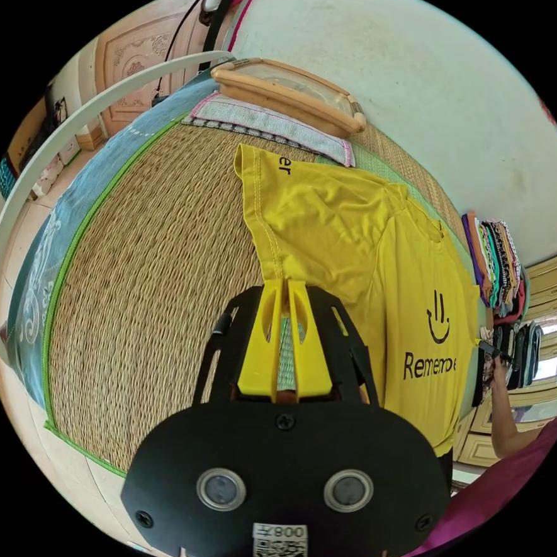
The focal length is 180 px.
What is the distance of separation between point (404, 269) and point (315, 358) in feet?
1.253

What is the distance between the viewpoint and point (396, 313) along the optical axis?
0.296 metres

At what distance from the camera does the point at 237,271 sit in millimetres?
227

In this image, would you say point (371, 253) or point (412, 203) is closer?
point (371, 253)

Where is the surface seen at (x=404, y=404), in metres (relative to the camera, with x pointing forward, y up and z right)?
(0.252, -0.264, 0.265)

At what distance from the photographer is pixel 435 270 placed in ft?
1.315

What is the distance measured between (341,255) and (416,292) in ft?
0.779

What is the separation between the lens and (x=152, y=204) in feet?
0.677

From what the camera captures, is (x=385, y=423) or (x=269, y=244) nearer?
(x=385, y=423)

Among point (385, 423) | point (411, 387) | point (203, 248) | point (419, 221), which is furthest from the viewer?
point (419, 221)

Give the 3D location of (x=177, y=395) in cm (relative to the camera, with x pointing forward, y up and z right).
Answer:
(16.2, -13.7, -12.3)

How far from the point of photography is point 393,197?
0.396m

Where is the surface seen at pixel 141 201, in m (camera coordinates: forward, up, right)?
(0.201, 0.114, -0.202)

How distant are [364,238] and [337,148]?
0.765 ft

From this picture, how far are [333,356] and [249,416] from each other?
43 millimetres

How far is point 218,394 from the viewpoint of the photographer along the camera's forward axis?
5.6 centimetres

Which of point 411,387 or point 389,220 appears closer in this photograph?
point 411,387

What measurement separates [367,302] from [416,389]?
0.267 metres

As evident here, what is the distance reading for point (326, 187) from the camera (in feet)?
1.005

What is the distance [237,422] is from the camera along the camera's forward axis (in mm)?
44

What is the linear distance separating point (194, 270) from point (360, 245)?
0.278 metres

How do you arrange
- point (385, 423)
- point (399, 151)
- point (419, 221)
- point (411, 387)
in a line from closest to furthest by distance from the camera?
point (385, 423) < point (411, 387) < point (419, 221) < point (399, 151)

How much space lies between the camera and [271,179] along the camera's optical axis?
25.9cm
